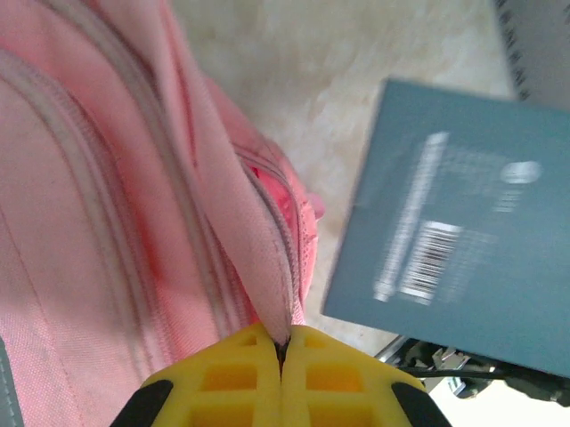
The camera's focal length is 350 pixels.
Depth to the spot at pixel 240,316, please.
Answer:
About 11.1 cm.
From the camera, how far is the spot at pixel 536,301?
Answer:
About 12.2 cm.
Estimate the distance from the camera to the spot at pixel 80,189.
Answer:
About 11.0 cm.
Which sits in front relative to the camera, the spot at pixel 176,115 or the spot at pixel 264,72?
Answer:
The spot at pixel 176,115.
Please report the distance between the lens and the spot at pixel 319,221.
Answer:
About 34.7 cm.
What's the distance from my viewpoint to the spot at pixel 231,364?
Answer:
About 7.2 cm.
